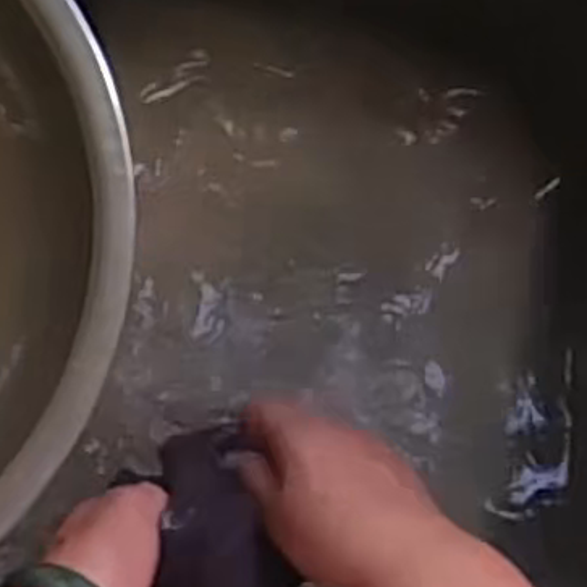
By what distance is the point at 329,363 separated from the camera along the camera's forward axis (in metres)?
0.545

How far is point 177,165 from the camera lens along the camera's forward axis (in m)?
0.608

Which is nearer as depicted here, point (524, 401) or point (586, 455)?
point (524, 401)

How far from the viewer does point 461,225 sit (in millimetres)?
643

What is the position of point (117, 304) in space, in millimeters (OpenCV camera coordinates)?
(-63, 4, 391)

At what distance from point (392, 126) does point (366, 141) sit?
17 mm

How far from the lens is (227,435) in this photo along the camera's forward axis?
53.9cm

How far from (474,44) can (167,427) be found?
0.910 ft

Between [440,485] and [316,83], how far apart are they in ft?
0.772

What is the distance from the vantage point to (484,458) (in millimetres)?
629

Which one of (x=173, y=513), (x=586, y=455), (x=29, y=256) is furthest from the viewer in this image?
(x=586, y=455)

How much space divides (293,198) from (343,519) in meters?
0.216

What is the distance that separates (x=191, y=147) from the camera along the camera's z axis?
0.609 meters

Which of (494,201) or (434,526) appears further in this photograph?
(494,201)

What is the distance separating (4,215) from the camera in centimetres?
43.1

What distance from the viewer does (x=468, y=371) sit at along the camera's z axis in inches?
25.15

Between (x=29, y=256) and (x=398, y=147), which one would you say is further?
(x=398, y=147)

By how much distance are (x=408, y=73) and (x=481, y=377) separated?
0.180 m

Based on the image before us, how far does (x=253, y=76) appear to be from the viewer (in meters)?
0.605

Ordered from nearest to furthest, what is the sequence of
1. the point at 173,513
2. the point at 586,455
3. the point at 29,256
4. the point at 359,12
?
the point at 29,256, the point at 173,513, the point at 359,12, the point at 586,455

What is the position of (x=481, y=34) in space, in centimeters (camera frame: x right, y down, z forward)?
(10.8, -14.8, 62.0)

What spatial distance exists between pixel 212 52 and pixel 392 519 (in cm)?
27.5

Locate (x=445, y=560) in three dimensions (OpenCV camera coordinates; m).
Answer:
(0.061, 0.107, 0.454)
